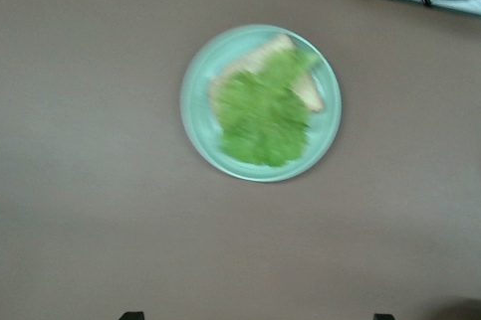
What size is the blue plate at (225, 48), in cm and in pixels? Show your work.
Real size ≈ 20.4 cm
Edges: (181, 103), (340, 103)
Size in pixels = 340 - 181 = 159 px
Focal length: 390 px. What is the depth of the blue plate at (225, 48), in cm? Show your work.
Depth = focal length · real size / size in pixels = 390 · 20.4 / 159 = 50.0 cm
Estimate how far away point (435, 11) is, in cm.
52.1
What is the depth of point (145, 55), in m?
0.51
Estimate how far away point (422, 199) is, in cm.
52.2
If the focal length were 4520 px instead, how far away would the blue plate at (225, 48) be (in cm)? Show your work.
Depth = focal length · real size / size in pixels = 4520 · 20.4 / 159 = 579.9 cm
